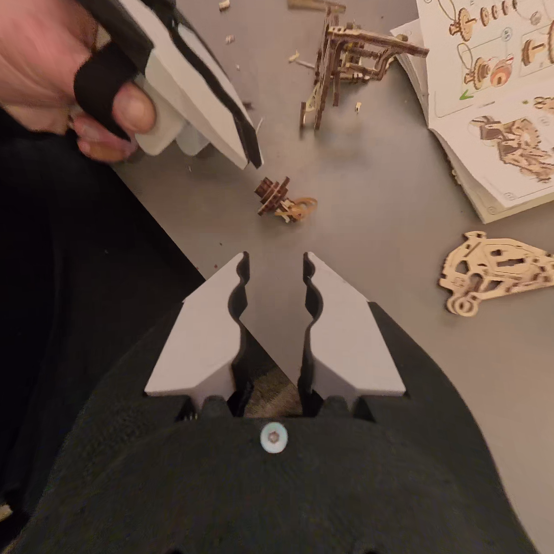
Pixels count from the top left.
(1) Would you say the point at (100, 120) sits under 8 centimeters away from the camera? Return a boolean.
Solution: false
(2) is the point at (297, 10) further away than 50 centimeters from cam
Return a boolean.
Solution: false
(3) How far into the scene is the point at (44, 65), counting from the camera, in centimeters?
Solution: The point at (44, 65) sits about 12.3 centimeters away.
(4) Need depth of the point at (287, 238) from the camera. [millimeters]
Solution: It's 189 millimeters away.
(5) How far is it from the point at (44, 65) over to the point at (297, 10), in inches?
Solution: approx 8.4 inches
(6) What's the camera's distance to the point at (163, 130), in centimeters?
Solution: Its depth is about 14.2 centimeters.
